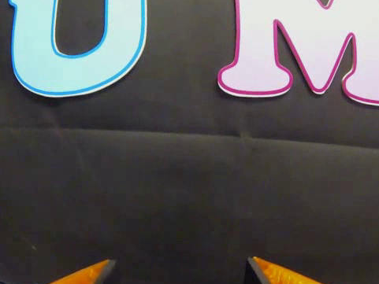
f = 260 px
What is the distance between the camera and the point at (136, 33), in inches? Answer in JSON.
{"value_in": 14.6}
What is the distance between the camera and the point at (137, 194), in inches? Answer in JSON.
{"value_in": 16.6}
What is the distance between the camera and the point at (373, 79), in inches? Answer in JSON.
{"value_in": 13.5}
